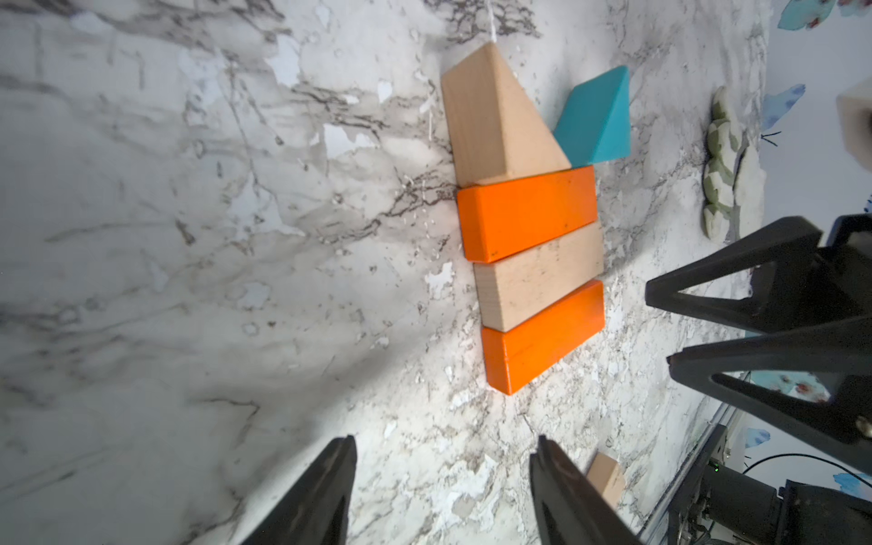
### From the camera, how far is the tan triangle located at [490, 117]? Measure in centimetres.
10.6 cm

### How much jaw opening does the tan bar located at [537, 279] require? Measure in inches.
1.2 in

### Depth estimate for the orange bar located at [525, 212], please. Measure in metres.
0.134 m

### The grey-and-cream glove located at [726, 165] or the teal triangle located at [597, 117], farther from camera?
the grey-and-cream glove

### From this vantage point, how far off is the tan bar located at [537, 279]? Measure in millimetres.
144 mm

